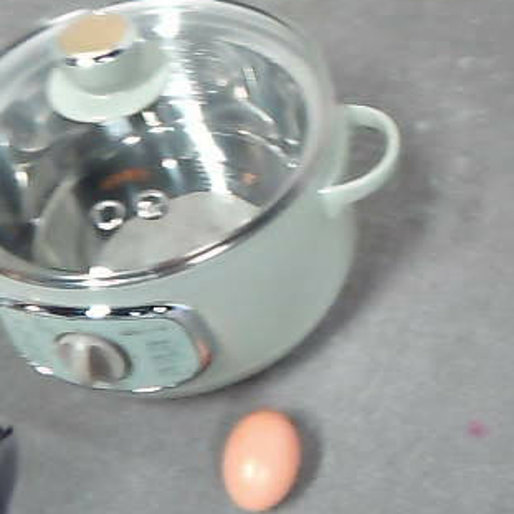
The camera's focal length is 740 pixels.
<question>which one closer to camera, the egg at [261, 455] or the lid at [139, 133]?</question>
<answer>egg</answer>
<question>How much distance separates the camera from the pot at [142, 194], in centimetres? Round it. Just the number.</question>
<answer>53</answer>
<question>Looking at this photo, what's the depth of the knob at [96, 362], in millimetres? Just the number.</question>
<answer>400</answer>
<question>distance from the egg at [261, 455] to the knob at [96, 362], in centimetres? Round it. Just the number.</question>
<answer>10</answer>
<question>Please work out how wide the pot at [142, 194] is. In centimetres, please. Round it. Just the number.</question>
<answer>24</answer>
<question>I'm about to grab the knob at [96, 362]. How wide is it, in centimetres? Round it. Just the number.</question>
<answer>4</answer>
